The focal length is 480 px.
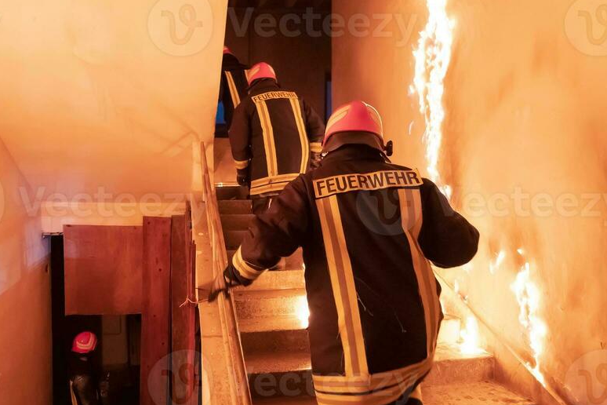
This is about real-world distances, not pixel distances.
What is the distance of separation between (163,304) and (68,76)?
3.02 meters

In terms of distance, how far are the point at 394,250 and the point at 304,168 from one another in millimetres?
1715

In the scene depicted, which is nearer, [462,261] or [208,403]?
[462,261]

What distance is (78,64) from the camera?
333 centimetres

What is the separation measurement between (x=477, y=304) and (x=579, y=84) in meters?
1.39

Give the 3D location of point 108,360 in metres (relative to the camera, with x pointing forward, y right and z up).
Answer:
(7.72, -3.38, -2.72)

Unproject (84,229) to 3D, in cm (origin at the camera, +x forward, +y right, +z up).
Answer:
(512, -251, -31)

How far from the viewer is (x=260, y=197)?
333cm

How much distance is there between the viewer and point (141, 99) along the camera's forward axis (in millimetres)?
3781

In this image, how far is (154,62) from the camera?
349 cm

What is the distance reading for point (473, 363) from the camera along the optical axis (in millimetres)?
2869

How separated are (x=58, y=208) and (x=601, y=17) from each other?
4703 millimetres

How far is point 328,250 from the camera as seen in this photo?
1678mm

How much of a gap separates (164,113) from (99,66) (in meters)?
0.71

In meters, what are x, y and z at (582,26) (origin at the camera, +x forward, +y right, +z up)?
(2.45, 1.24, 0.79)

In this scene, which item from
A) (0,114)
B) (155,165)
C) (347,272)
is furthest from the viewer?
(155,165)

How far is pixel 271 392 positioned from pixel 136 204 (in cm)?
339

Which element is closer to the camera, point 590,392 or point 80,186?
point 590,392

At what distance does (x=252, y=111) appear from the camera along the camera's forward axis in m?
3.31

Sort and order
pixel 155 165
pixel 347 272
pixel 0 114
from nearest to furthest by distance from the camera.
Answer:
pixel 347 272
pixel 0 114
pixel 155 165

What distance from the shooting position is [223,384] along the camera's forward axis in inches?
84.8

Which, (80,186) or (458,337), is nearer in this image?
(458,337)

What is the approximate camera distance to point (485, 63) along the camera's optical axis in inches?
122
